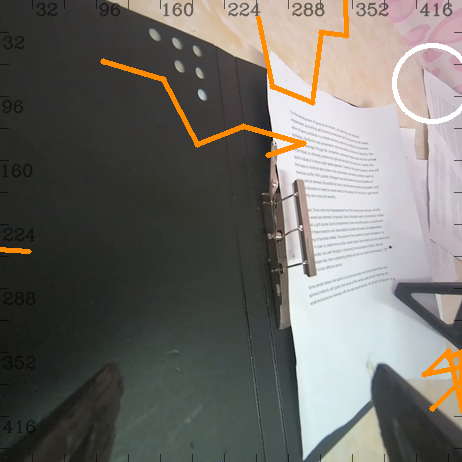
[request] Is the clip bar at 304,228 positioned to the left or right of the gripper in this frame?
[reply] right
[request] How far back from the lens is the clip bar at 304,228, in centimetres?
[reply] 19.2 cm
